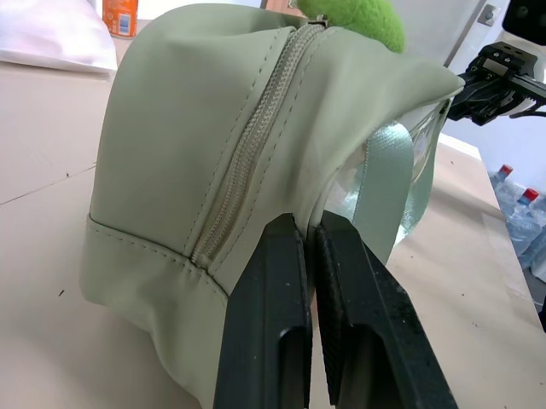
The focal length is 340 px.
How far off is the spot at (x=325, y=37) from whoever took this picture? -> about 4.1 inches
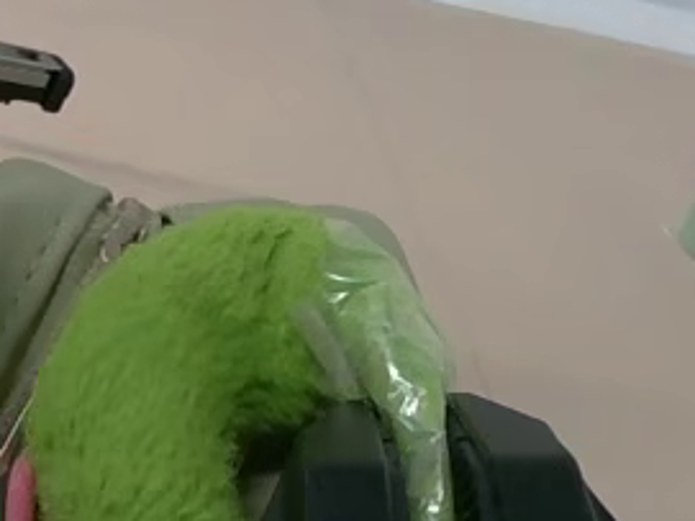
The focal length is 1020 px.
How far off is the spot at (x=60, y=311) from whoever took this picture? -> about 4.8 inches
